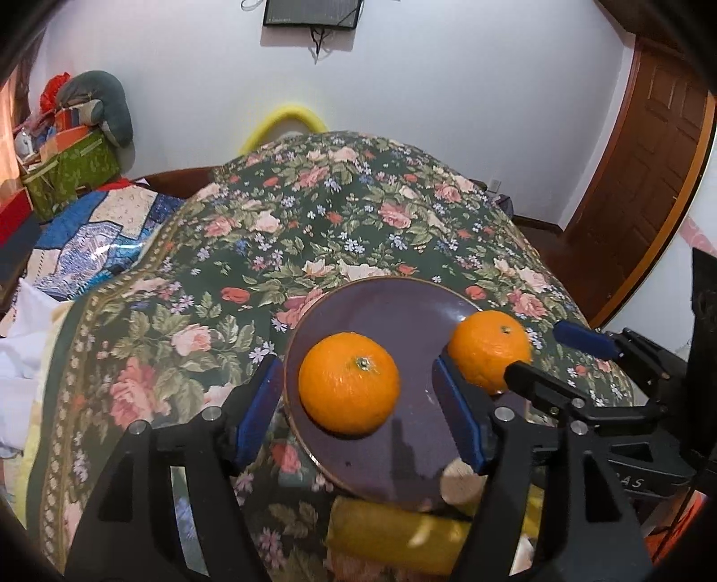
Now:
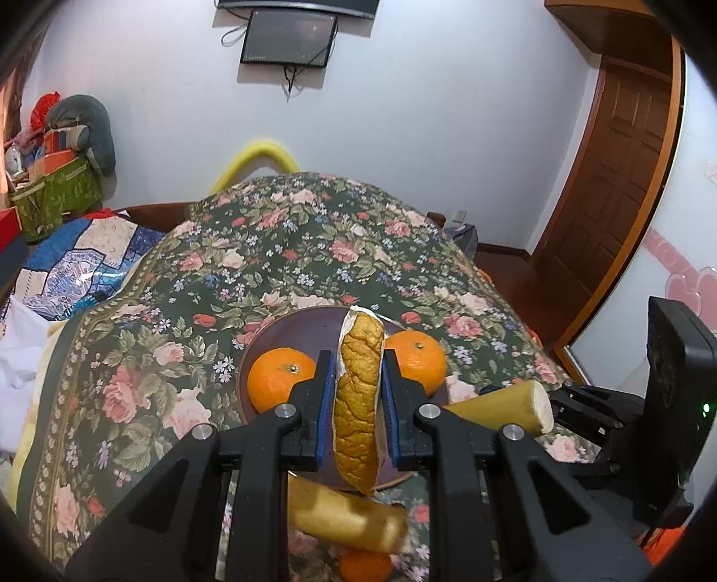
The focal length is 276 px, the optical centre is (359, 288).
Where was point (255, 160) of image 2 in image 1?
[282, 123]
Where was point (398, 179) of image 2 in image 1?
[432, 145]
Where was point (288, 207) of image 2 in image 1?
[329, 166]
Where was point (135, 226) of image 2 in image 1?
[154, 194]
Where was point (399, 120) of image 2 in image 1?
[434, 84]
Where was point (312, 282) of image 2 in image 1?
[362, 249]
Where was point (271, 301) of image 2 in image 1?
[316, 271]
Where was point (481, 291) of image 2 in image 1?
[536, 266]
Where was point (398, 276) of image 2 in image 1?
[454, 245]
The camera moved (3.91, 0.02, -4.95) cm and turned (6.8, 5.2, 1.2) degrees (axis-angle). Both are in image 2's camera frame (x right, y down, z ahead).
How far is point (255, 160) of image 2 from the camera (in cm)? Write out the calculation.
Same point in image 1: (282, 123)
Lens distortion: too large to triangulate
Depth by eye ≈ 118.8 cm
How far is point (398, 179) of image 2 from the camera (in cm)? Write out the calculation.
Same point in image 1: (432, 145)
Lens distortion: too large to triangulate
Depth by eye ≈ 147.7 cm
